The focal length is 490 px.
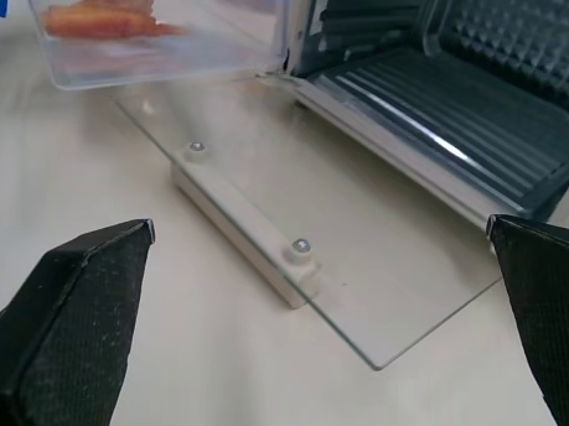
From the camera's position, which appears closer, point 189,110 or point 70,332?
point 70,332

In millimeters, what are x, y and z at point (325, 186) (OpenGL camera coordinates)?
(28, 19, -337)

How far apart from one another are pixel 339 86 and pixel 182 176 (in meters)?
0.164

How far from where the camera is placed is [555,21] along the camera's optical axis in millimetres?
419

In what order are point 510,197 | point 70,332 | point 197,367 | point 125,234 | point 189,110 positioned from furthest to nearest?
point 189,110, point 510,197, point 197,367, point 125,234, point 70,332

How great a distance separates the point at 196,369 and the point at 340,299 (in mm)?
82

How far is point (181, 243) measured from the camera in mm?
275

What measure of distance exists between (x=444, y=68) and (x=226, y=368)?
0.376 meters

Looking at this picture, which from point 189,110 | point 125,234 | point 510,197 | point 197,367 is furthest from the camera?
point 189,110

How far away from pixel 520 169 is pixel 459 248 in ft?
0.264

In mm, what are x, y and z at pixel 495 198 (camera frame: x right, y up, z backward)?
(133, 9, -304)

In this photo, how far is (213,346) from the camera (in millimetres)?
227

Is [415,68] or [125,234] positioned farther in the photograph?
[415,68]

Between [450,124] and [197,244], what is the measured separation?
0.727 ft

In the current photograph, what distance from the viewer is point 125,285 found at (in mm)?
88

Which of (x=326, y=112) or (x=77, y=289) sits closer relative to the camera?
(x=77, y=289)

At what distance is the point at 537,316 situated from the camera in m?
0.082

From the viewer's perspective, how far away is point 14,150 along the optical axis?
323mm

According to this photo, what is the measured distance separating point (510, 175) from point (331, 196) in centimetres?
12.2

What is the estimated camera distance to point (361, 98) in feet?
1.285

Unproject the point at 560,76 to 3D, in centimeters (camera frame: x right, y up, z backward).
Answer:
(25.0, 12.4, -42.7)

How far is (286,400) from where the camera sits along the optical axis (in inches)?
8.22

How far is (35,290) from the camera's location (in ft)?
0.226
